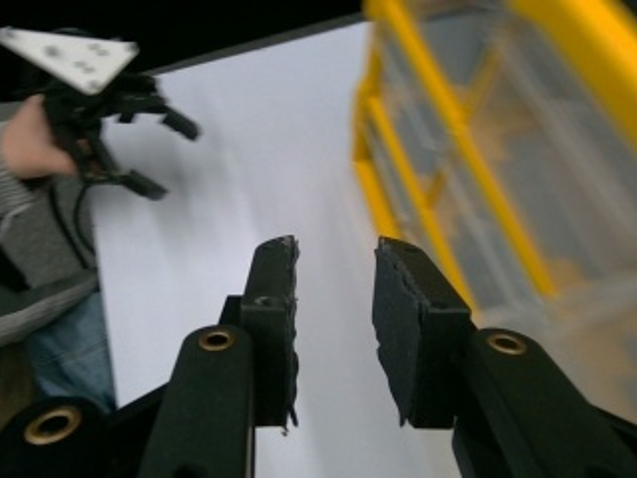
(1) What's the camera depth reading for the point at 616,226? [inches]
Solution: 6.5 in
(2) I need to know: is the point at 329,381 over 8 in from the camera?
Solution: yep
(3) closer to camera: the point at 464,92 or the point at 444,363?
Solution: the point at 444,363
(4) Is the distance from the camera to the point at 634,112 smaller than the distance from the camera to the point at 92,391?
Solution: yep
